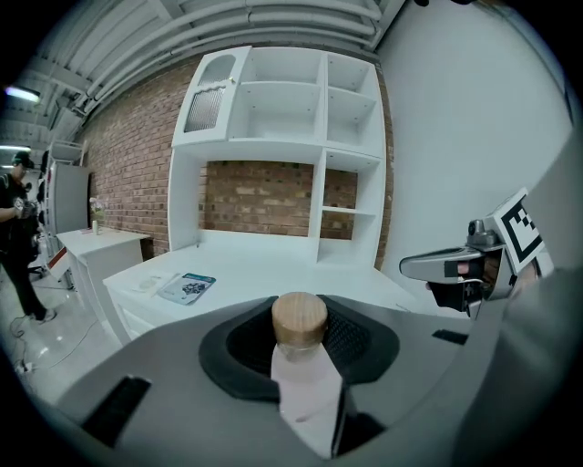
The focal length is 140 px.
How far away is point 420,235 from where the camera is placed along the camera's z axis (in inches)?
23.86

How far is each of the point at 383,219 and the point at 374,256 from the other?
0.44 meters

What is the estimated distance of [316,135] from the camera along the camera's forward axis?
0.57m

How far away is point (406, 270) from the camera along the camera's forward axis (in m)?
0.15

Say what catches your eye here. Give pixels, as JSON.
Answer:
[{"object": "small pale-pink bottle", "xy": [305, 388]}]

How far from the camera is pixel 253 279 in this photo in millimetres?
424

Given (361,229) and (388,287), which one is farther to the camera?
(361,229)

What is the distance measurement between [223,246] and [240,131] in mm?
621

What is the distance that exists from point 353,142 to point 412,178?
425 mm

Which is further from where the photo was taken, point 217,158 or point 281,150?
point 217,158

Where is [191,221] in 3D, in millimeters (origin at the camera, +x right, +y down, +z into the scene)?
(-586, -65, 694)

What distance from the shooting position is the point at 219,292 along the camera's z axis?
33.0 cm

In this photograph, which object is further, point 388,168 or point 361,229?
point 388,168

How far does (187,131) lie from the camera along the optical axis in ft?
1.49

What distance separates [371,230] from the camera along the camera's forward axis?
1.964ft

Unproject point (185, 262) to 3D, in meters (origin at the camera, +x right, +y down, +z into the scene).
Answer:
(-0.434, 0.121, 0.468)

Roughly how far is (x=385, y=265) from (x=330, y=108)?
1087 mm

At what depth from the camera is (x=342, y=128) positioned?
0.70 metres
